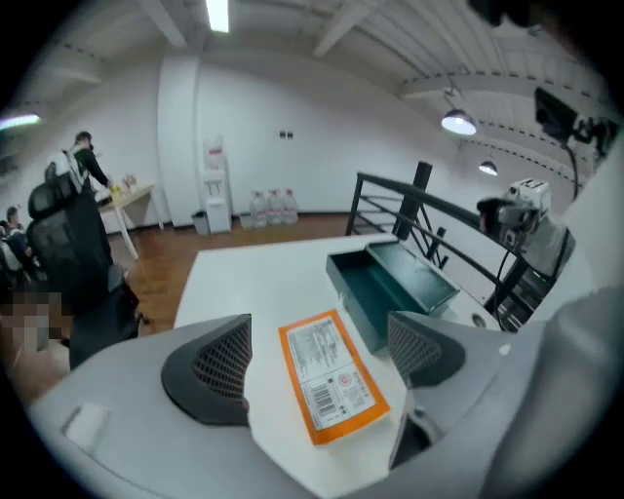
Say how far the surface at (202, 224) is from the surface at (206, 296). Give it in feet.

5.9 feet

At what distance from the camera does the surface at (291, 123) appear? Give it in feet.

5.2 feet

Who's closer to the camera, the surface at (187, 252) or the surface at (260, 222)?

the surface at (187, 252)

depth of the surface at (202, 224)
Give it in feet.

5.1 feet

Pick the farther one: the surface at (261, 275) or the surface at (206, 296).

the surface at (261, 275)

